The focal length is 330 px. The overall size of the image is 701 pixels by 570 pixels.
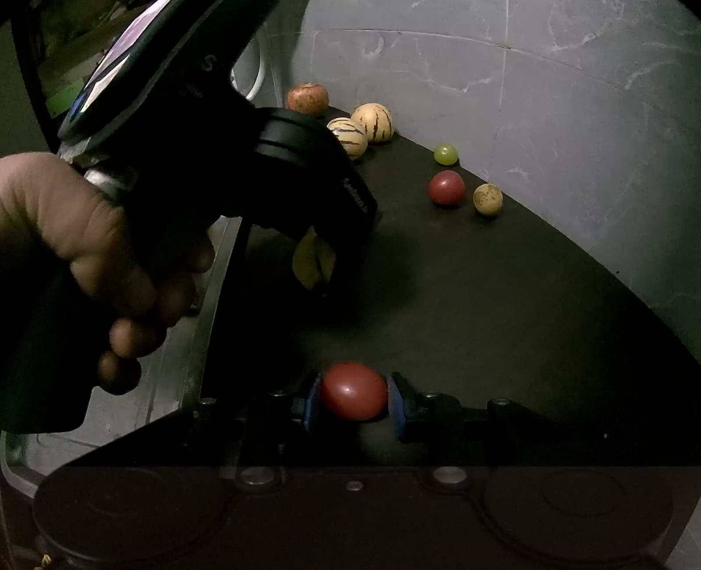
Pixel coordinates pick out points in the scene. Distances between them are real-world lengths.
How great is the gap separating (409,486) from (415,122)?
0.39 m

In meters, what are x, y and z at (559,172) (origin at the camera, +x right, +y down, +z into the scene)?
(0.174, -0.110, 0.224)

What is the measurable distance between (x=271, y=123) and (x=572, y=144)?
0.779 feet

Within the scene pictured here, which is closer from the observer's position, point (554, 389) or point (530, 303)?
point (554, 389)

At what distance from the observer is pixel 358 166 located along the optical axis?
32.9 centimetres

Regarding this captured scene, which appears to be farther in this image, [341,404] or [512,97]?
[512,97]

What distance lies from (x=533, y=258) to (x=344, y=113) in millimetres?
382

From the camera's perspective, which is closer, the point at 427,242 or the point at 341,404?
the point at 341,404

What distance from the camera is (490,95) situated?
0.24 metres

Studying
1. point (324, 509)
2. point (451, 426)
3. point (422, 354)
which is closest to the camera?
point (324, 509)

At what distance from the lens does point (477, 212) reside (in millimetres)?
267

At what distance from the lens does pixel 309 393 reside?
0.368 ft

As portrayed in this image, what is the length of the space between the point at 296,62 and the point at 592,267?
607 millimetres

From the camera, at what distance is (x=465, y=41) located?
0.22 m

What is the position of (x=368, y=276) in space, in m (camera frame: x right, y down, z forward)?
(0.008, -0.017, 0.227)

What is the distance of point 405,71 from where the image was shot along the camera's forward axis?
12.26 inches

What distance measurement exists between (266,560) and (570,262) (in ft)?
0.90

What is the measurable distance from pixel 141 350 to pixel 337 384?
88mm

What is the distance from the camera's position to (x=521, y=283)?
0.703ft

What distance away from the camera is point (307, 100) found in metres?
0.41

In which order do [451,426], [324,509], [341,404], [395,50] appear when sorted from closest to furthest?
1. [324,509]
2. [451,426]
3. [341,404]
4. [395,50]

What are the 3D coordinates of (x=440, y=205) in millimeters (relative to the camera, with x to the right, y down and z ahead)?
(74, -85, 275)

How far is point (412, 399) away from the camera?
107 millimetres
